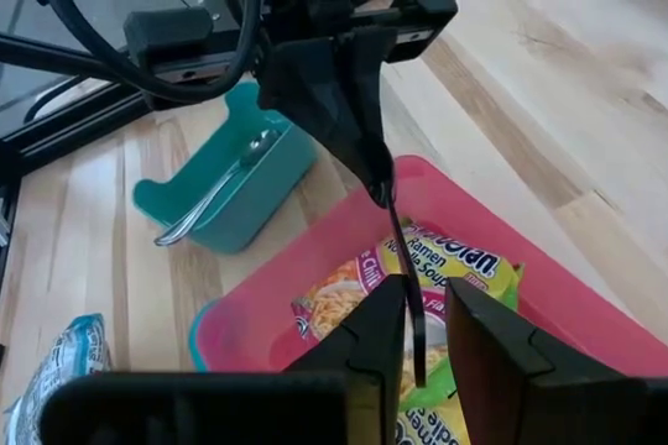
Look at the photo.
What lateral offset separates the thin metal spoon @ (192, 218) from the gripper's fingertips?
Left 0.163 m.
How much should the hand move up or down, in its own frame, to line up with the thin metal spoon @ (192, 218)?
Down 0.049 m.
